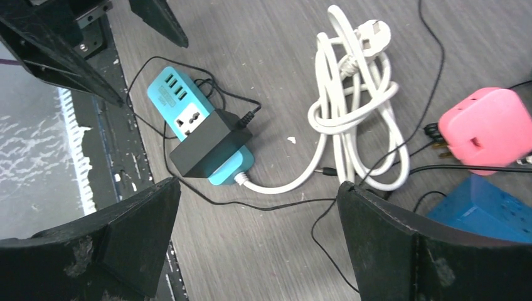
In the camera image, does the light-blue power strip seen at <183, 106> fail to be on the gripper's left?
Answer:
no
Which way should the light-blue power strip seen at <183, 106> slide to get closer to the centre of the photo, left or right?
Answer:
right
